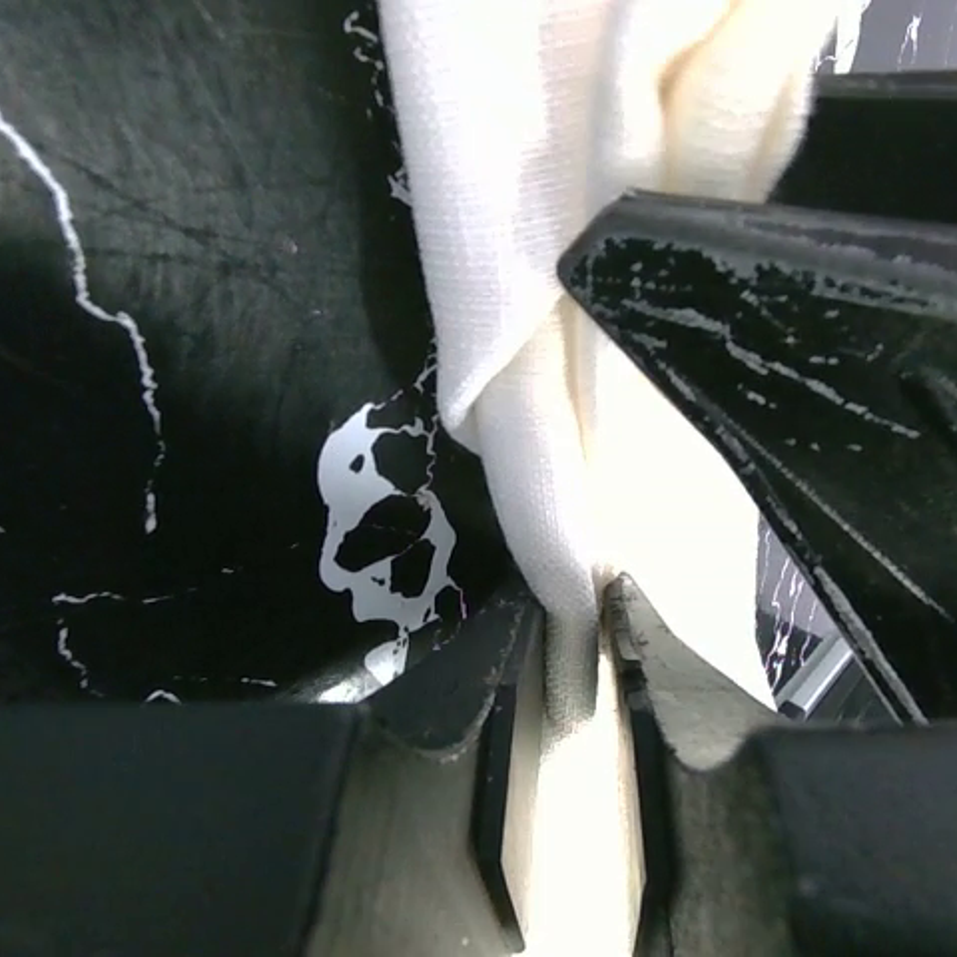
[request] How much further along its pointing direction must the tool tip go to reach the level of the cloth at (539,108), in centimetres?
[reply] Roughly 1.5 centimetres.
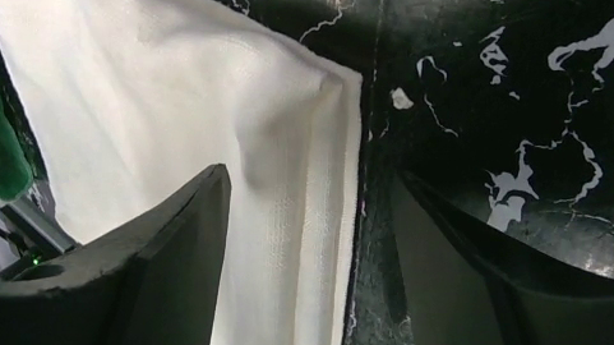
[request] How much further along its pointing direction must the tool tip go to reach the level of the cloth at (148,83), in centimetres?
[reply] Roughly 4.7 centimetres.
